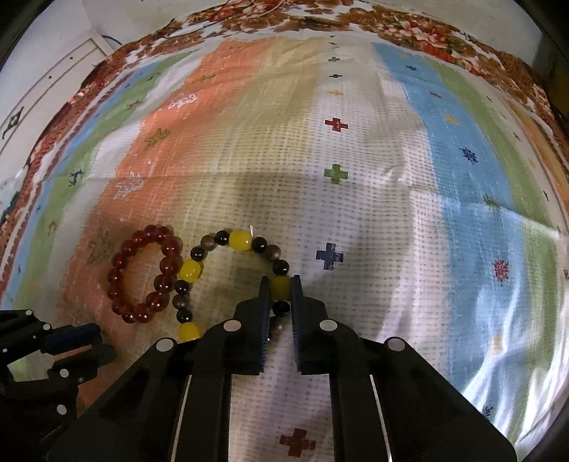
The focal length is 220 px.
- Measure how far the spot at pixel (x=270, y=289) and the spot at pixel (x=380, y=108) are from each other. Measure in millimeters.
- I'd say 196 mm.
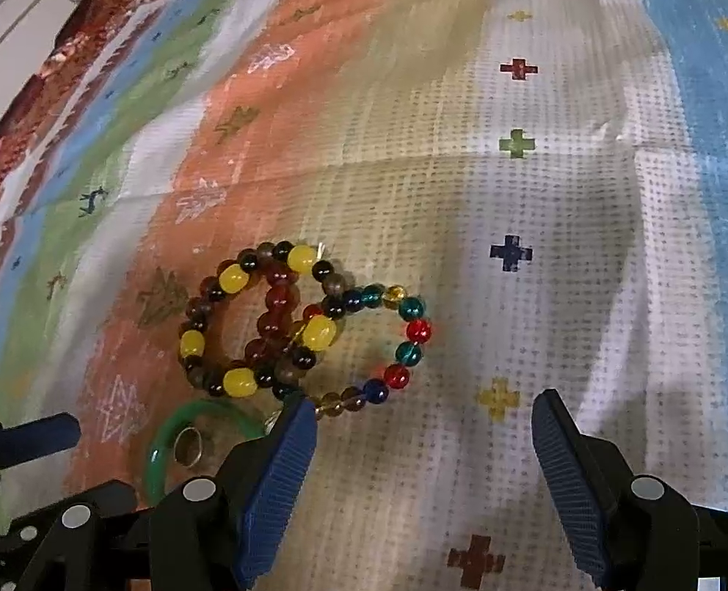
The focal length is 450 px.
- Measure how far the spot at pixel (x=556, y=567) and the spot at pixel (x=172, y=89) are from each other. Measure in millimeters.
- I'd say 449 mm.
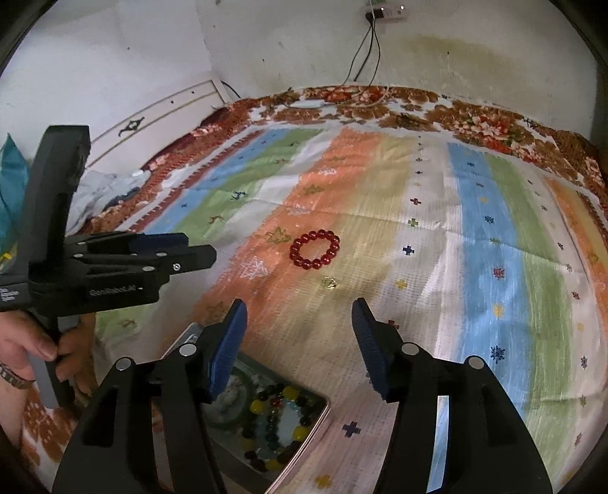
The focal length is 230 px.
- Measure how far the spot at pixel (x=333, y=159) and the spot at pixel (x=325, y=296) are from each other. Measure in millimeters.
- I'd say 358 mm.
